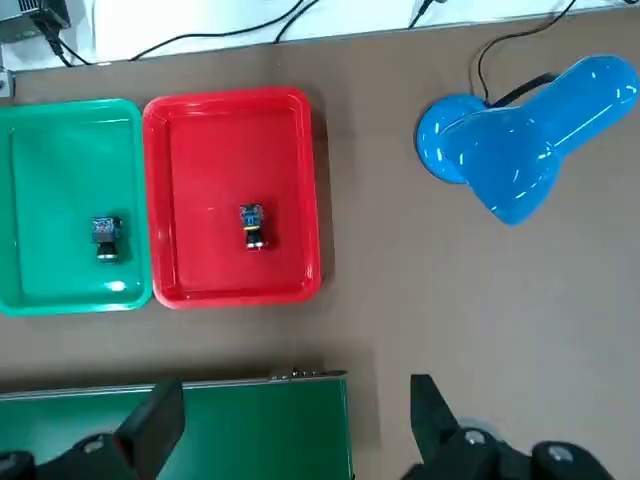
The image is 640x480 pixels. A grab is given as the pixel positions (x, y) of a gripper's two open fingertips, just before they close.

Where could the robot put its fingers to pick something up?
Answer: [[88, 240], [134, 241]]

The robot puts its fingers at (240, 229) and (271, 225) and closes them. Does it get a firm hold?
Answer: Yes

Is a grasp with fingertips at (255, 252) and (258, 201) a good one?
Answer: Yes

